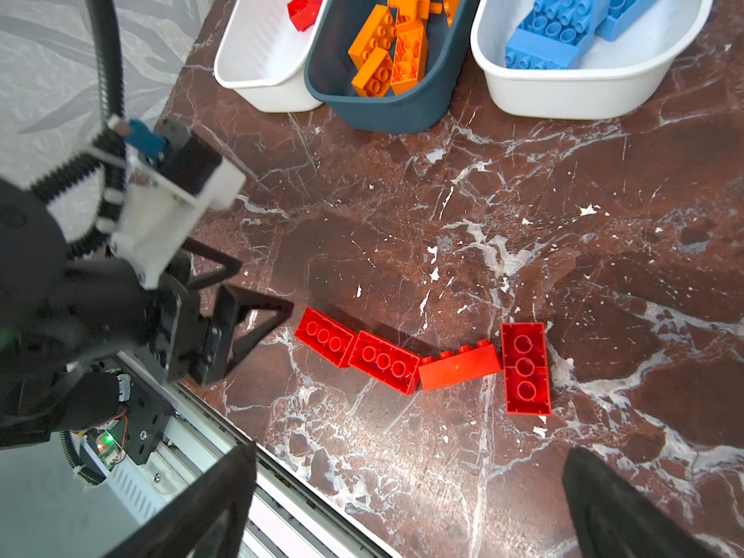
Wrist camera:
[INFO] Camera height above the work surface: 285 millimeters.
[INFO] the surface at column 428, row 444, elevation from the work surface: 0 millimeters.
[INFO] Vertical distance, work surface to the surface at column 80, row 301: 190 millimeters.
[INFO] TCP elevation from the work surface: 188 millimeters.
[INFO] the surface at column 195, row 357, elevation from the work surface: 131 millimeters.
